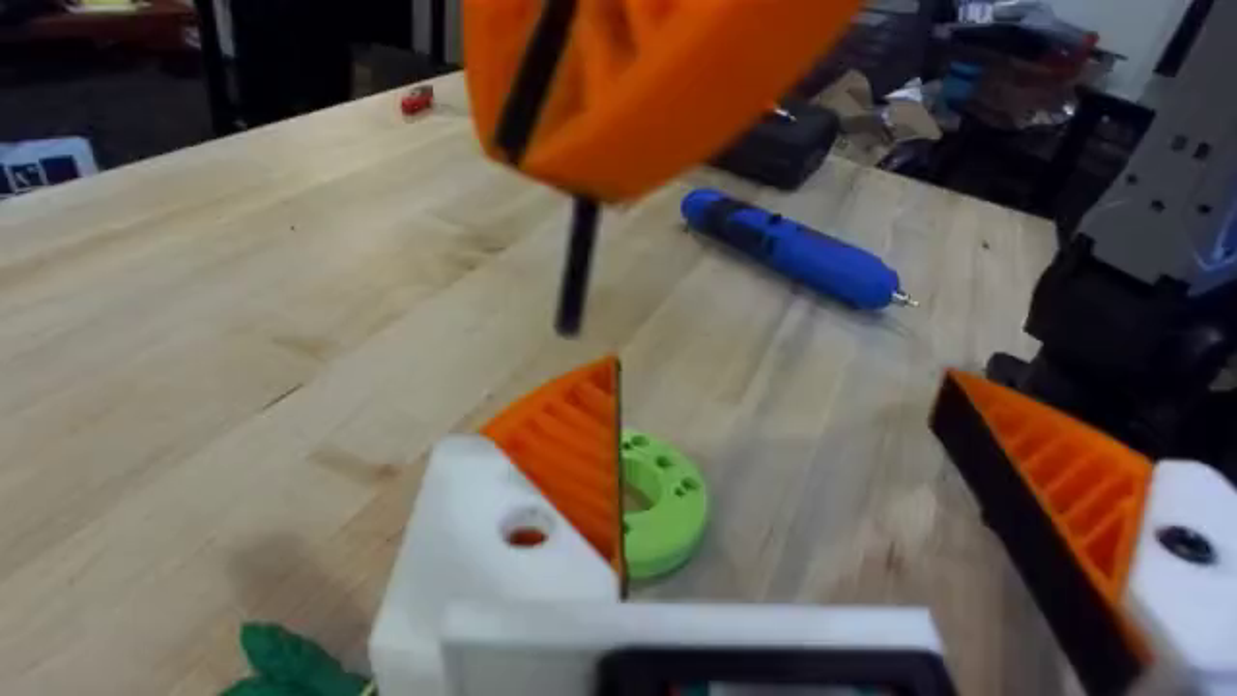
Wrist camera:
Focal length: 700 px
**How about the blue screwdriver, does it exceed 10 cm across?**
No

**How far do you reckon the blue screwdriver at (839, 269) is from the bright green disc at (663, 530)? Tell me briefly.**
33.4 cm

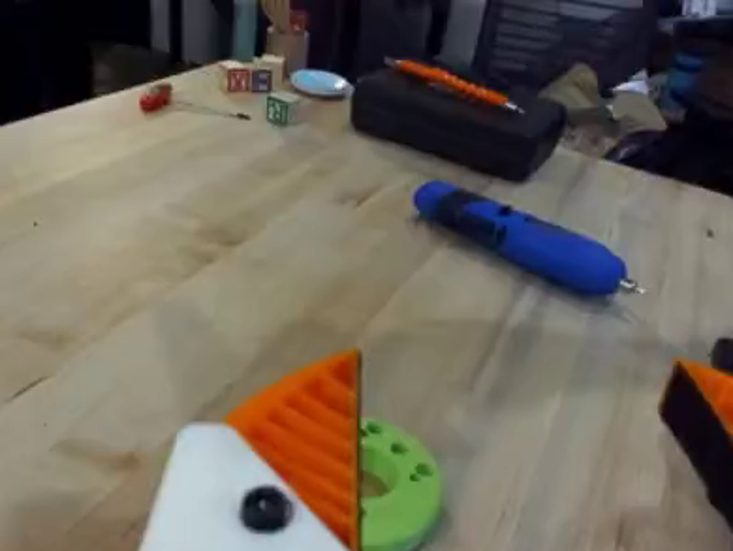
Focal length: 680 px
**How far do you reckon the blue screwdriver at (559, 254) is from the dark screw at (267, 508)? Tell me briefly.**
51.3 cm

